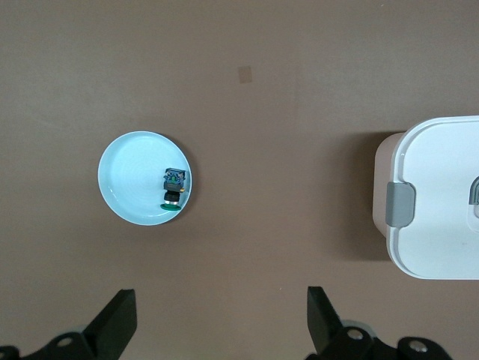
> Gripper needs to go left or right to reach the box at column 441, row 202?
right
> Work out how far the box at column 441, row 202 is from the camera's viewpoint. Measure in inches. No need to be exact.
16
